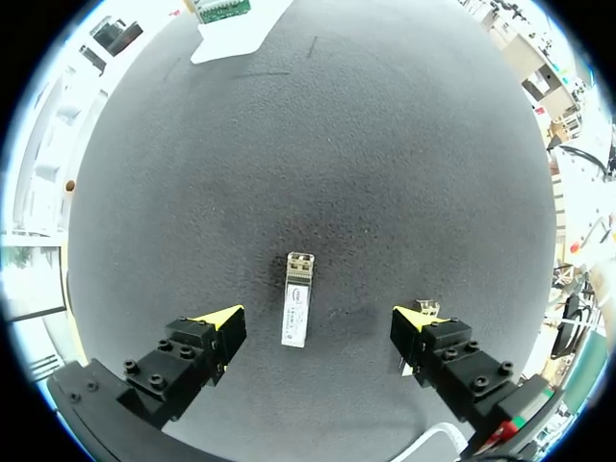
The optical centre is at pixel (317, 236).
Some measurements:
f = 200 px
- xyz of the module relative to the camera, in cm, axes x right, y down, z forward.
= (-1.1, 4.2, 10.6)
